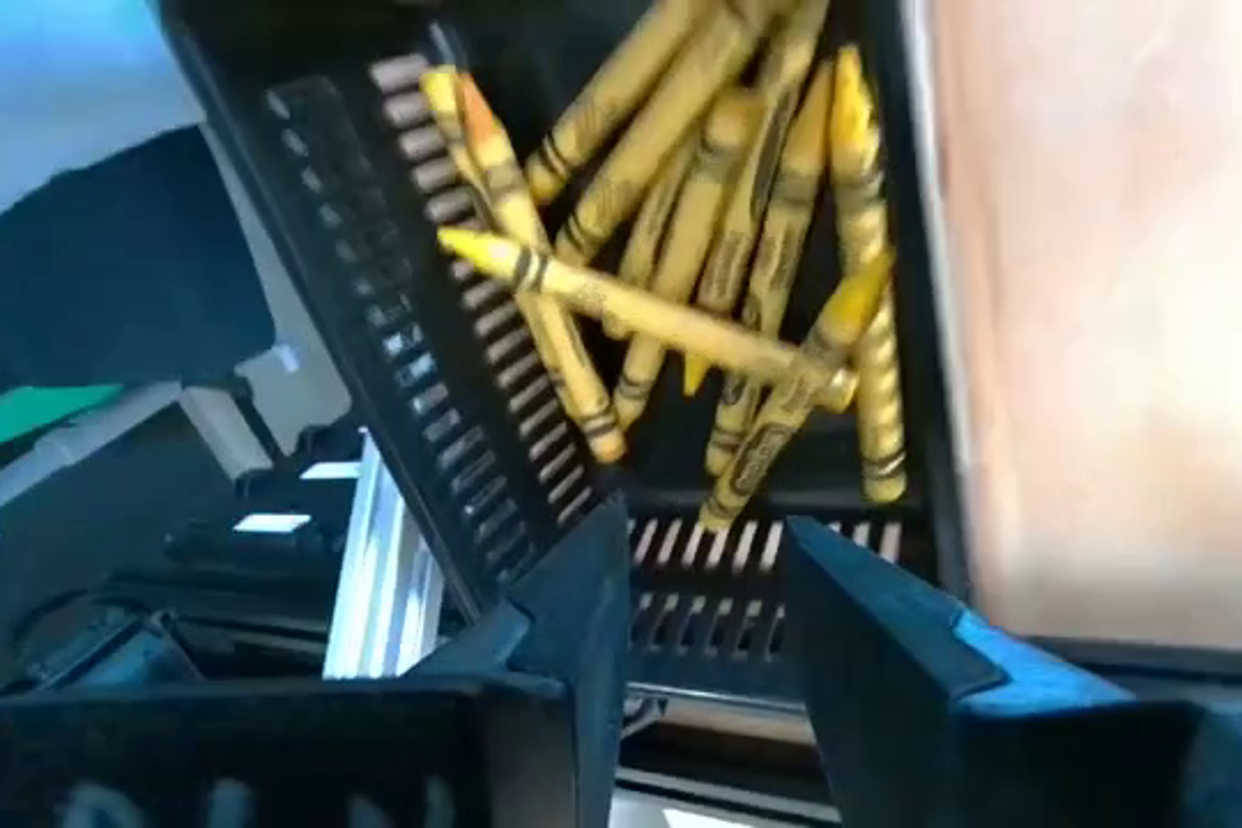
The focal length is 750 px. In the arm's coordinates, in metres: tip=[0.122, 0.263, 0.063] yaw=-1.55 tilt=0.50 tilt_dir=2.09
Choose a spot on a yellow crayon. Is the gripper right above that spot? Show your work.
Yellow crayon: pixel (801, 169)
Going straight down, the gripper lands at: (826, 368)
Error right in the image ~ -0.010 m
Error up in the image ~ 0.037 m
Image right, in the arm's axes = (cos(yaw), sin(yaw)) = (cos(-1.55), sin(-1.55)) = (0.021, -1.000)
Image up, in the arm's axes = (-sin(yaw), cos(yaw)) = (1.000, 0.021)
Move = error right * image right + error up * image up = -0.010 * (0.021, -1.000) + 0.037 * (1.000, 0.021) = (0.037, 0.011) m
Goal = tip + move = (0.122, 0.263) + (0.037, 0.011) = (0.159, 0.274) m
Distance to move = sqrt(0.037**2 + 0.011**2) = 0.039 m
Lined up (within 0.02 m)? 0.039 >= 0.02, so no
